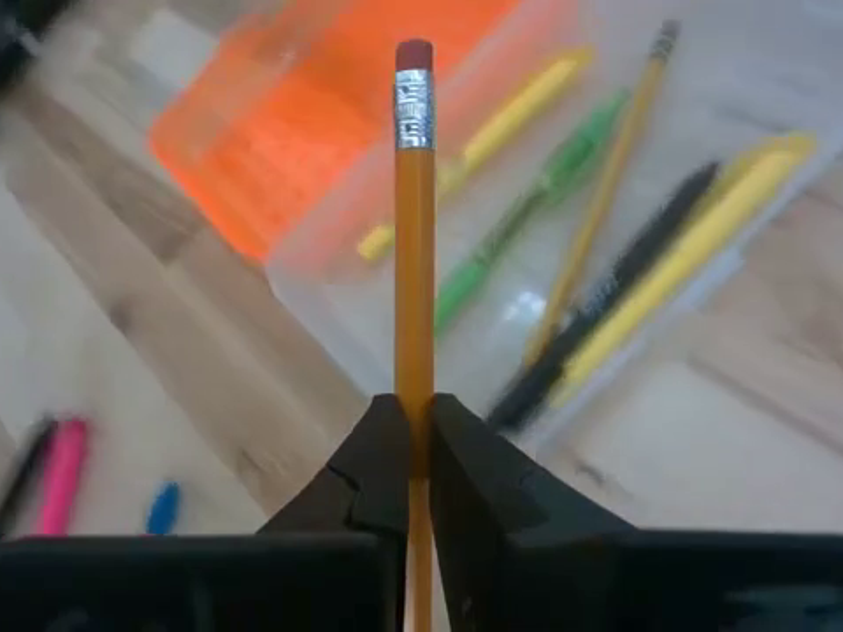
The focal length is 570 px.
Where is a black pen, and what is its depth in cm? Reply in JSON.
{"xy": [525, 394], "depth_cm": 21.1}
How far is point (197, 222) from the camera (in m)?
0.33
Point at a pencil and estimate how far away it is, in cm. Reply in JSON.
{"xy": [413, 51], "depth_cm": 9.7}
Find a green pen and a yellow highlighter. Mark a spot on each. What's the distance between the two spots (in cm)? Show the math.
Green pen: pixel (569, 167), depth ≈ 24.2 cm
Yellow highlighter: pixel (764, 167), depth ≈ 21.2 cm
Gap across the image ≈ 6.2 cm
Depth gap = 24.2 - 21.2 = 3.0 cm
Straight-line distance = √(gap across the image² + depth gap²) = √(6.2² + 3.0²) = 6.9 cm
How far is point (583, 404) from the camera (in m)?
0.22
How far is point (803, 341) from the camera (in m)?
0.20
